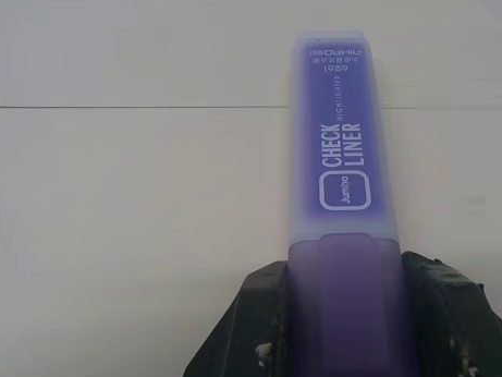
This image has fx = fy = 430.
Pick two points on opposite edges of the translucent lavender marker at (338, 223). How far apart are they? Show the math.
Physical span ≈ 2.3 cm
Endpoints: (290, 225), (394, 222)
Apparent span = sqrt((394 - 290)^2 + (225 - 222)^2) = 104 px
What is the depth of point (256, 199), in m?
0.129
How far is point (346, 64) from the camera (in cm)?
12.6
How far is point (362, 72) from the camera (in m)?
0.125
